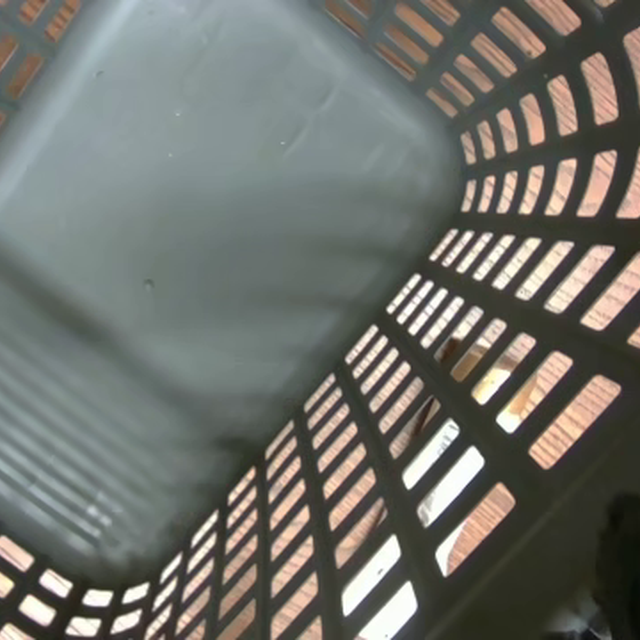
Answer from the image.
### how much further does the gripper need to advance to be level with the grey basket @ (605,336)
It's 64 millimeters.

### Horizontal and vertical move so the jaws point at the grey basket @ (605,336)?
Roughly 85 millimeters right and 2 millimeters up.

